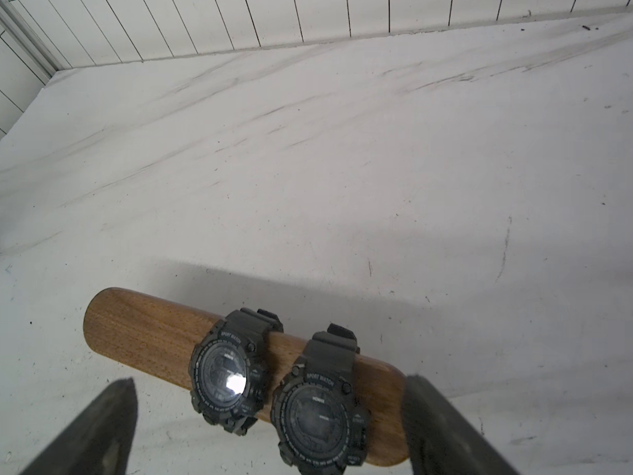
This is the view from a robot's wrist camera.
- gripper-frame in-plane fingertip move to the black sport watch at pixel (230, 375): Left 2.3 cm, down 9.7 cm.
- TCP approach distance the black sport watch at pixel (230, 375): 8.4 cm.
